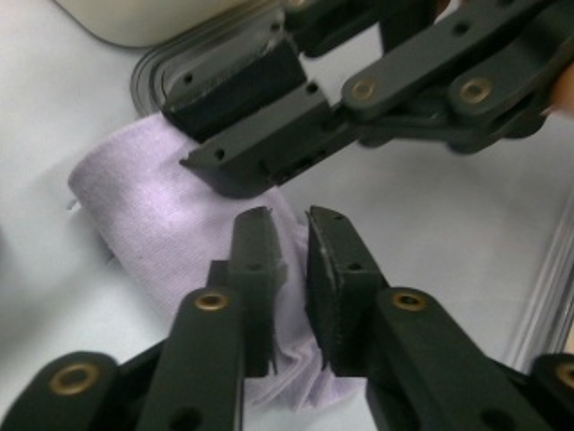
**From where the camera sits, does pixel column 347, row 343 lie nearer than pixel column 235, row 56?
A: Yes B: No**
A: Yes

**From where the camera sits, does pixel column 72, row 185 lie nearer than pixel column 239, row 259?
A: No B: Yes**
A: No

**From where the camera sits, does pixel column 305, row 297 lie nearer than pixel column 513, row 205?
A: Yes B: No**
A: Yes

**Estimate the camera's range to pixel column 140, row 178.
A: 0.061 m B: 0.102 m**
B: 0.102 m

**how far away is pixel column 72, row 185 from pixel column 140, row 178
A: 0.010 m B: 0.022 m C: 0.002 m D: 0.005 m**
B: 0.022 m

